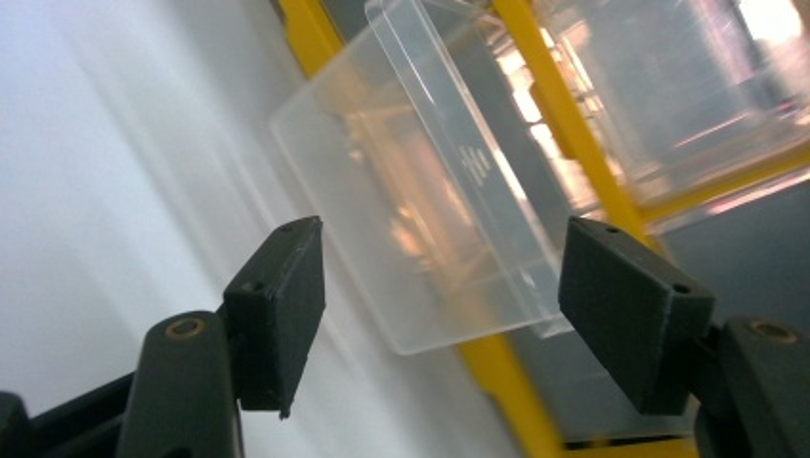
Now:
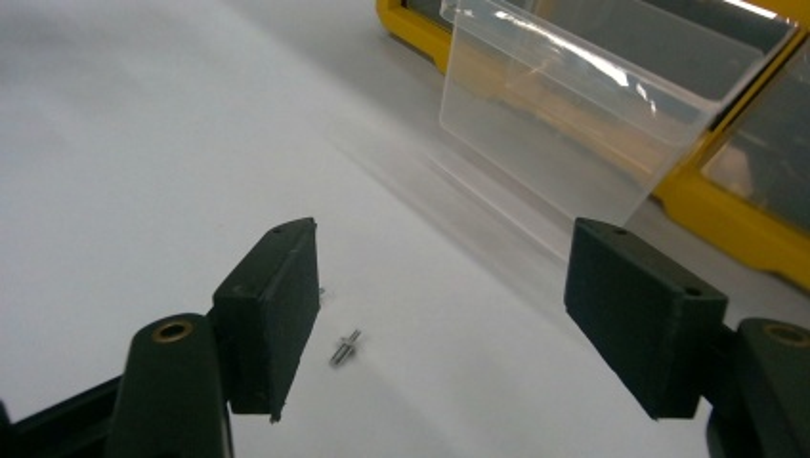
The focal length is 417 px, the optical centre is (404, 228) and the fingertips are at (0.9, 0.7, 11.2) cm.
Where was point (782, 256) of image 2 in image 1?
[503, 382]
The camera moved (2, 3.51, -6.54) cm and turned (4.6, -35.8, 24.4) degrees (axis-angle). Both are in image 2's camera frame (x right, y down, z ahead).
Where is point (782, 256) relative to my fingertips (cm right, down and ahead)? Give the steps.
Same point in image 1: (503, 382)
Lens distortion: small
Without the rotation = (503, 382) rotated by (-4.6, 35.8, -24.4) degrees = (1015, 355)
Shift in x = 1015 − 782 = 233 px
Pixels from centre = 1015 − 404 = 611 px
Depth = (focal length × move right − pixels from centre × move ahead) / shift = (417 × 2 − 611 × (-6.54)) / 233 = (834 − (-3995.94)) / 233 = 4829.94 / 233 = 20.7 cm
Right of the camera ≈ 19.0 cm
Down from the camera ≈ 1.4 cm
From the fingertips = (right, down, depth) − fingertips = (19.0, 1.4, 20.7) − (0.9, 0.7, 11.2) = (18.1, 0.7, 9.5) cm
Between the fingers? no
